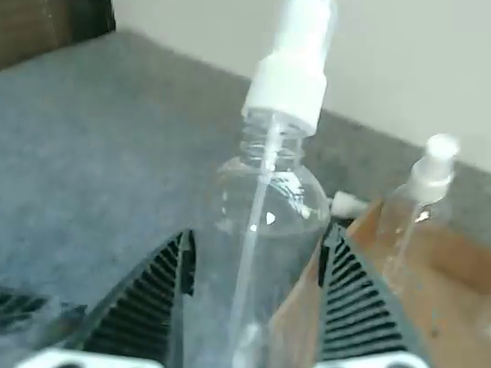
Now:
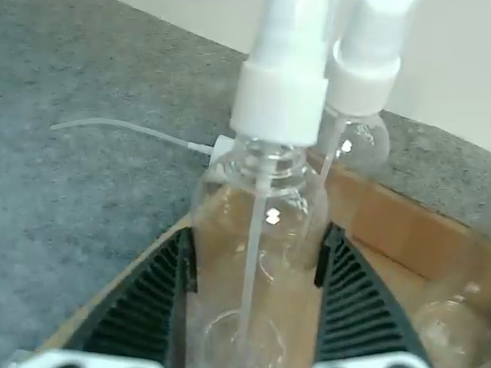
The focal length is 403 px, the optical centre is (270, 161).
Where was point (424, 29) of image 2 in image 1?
[487, 105]
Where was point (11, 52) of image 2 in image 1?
[189, 129]
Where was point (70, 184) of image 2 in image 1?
hidden
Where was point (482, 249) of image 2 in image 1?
out of view
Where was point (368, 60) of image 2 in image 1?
[433, 178]
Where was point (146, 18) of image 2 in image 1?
hidden
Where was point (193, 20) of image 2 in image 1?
hidden
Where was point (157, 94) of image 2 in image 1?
hidden
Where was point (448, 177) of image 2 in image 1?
out of view
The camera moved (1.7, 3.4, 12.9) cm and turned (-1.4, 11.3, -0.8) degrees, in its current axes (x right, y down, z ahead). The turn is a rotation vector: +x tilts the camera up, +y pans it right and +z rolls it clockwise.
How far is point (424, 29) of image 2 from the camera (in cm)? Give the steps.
Match in image 1: (487, 105)
Lens distortion: small
Corrected for the turn = (487, 105) rotated by (1.4, -11.3, 0.8) degrees = (394, 102)
Shift in y = 102 - 29 = 73 px
Pixels from centre = 102 - 161 = -59 px
Depth = (focal length * move down - pixels from centre * move ahead) / shift = (403 * 3.4 - (-59) * 12.9) / 73 = (1370.2 - (-761.1)) / 73 = 2131.3 / 73 = 29.2 cm
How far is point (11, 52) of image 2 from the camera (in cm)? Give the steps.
Match in image 1: (189, 129)
Lens distortion: small
Corrected for the turn = (189, 129) rotated by (1.4, -11.3, 0.8) degrees = (102, 115)
Shift in x = 102 - 11 = 91 px
Pixels from centre = 102 - 270 = -168 px
Depth = (focal length * move right - pixels from centre * move ahead) / shift = (403 * 1.7 - (-168) * 12.9) / 91 = (685.1 - (-2167.2)) / 91 = 2852.3 / 91 = 31.3 cm
